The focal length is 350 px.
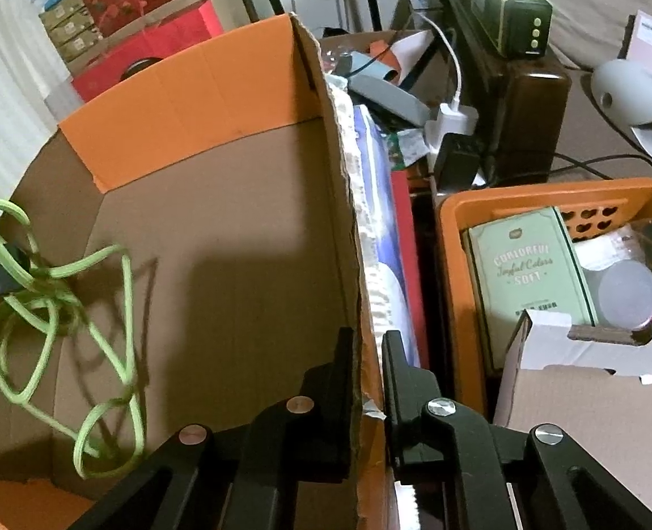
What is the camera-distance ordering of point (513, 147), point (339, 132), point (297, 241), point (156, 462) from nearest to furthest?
point (156, 462) < point (339, 132) < point (297, 241) < point (513, 147)

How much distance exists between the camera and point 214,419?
0.163 meters

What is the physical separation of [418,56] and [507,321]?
0.550m

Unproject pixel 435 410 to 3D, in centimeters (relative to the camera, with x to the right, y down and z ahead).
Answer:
(2.5, 3.5, 7.4)

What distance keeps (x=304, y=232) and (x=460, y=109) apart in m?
0.321

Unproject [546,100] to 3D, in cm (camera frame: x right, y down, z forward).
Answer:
(22.8, -17.4, 28.4)

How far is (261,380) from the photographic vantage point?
0.168 metres

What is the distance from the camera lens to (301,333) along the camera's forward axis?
17.6 centimetres

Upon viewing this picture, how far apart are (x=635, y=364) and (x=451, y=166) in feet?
0.948

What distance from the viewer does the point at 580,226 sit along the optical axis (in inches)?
10.54

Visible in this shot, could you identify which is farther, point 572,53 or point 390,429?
point 572,53

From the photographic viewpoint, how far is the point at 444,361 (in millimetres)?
264

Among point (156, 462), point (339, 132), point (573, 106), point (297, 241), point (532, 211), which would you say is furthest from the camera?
point (573, 106)

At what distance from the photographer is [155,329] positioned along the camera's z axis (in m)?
0.201

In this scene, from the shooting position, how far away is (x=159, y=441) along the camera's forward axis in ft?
0.533

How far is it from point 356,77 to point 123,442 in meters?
0.587

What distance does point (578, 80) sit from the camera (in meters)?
0.472

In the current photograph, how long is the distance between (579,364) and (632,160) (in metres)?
0.423

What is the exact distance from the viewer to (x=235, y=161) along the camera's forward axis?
10.43 inches

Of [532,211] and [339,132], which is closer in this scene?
[339,132]

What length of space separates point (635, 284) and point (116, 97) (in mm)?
424

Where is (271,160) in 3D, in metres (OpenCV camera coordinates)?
(-0.042, -0.078, 0.253)

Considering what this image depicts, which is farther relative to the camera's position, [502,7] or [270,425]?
[502,7]
